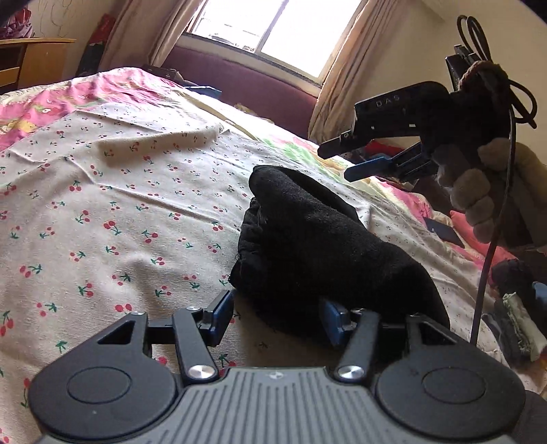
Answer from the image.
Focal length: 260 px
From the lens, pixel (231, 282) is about 0.2 meters away.
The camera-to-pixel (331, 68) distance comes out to 1.8 meters.
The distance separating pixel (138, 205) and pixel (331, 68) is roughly 2.2 meters.
